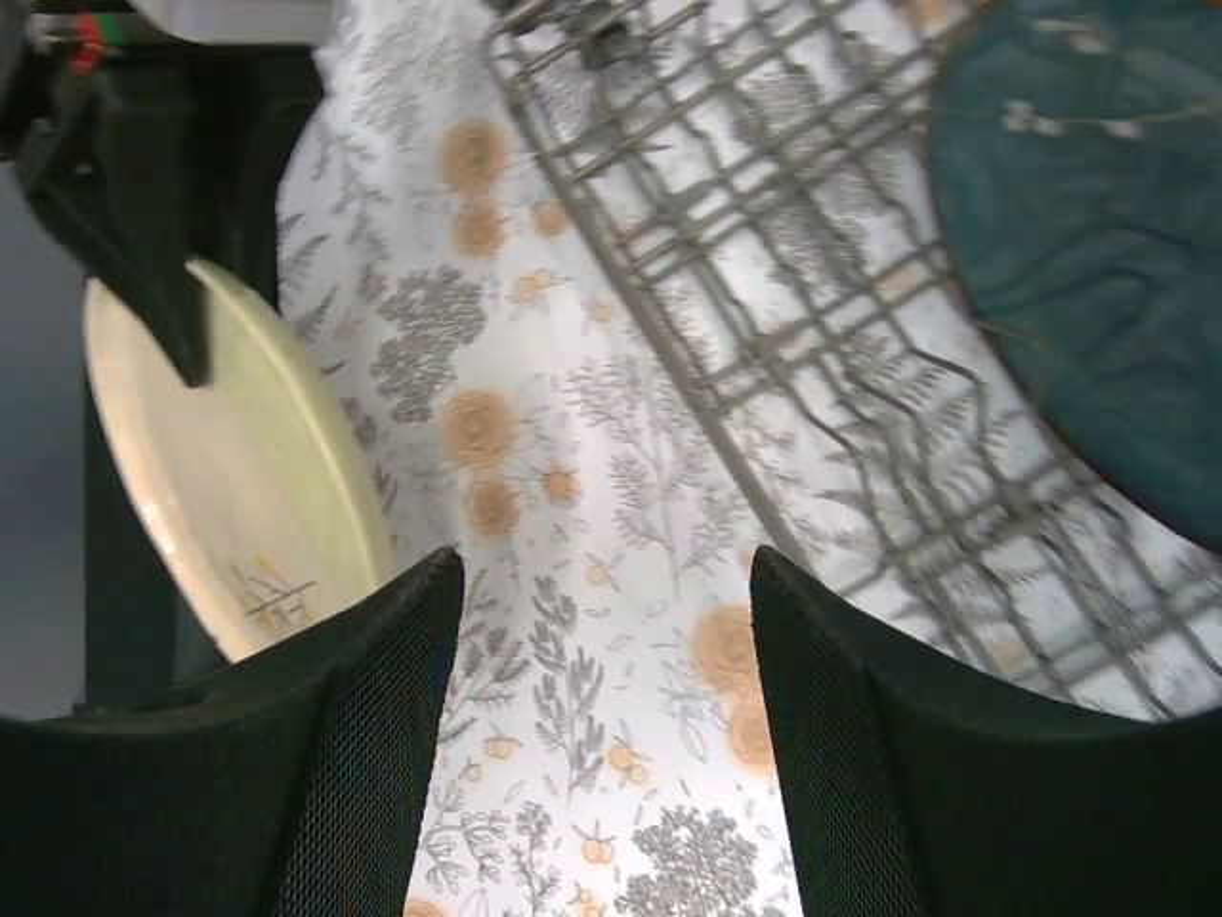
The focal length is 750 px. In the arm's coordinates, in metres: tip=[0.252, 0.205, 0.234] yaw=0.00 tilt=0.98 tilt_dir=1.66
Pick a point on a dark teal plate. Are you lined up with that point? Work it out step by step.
Dark teal plate: at (1045, 237)
Where the gripper would land if it went straight down: (676, 550)
Offset right in the image ≈ 0.143 m
Offset up in the image ≈ 0.115 m
Image right, in the arm's axes = (cos(yaw), sin(yaw)) = (cos(0.00), sin(0.00)) = (1.000, 0.000)
Image up, in the arm's axes = (-sin(yaw), cos(yaw)) = (0.000, 1.000)
Move = offset right × image right + offset up × image up = 0.143 × (1.000, 0.000) + 0.115 × (0.000, 1.000) = (0.143, 0.115) m
New position = tip + move = (0.252, 0.205) + (0.143, 0.115) = (0.395, 0.320) m
Distance to move = √(0.143² + 0.115²) = 0.184 m
Lined up (within 0.02 m)? 0.184 ≥ 0.02, so no
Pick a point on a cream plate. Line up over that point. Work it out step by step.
Cream plate: at (243, 469)
Where the gripper would land if it went straight down: (676, 550)
Offset right in the image ≈ -0.163 m
Offset up in the image ≈ 0.033 m
Image right, in the arm's axes = (cos(yaw), sin(yaw)) = (cos(0.00), sin(0.00)) = (1.000, 0.000)
Image up, in the arm's axes = (-sin(yaw), cos(yaw)) = (0.000, 1.000)
Move = offset right × image right + offset up × image up = -0.163 × (1.000, 0.000) + 0.033 × (0.000, 1.000) = (-0.163, 0.033) m
New position = tip + move = (0.252, 0.205) + (-0.163, 0.033) = (0.089, 0.238) m
Distance to move = √((-0.163)² + 0.033²) = 0.166 m
Lined up already (within 0.02 m)? 0.166 ≥ 0.02, so no
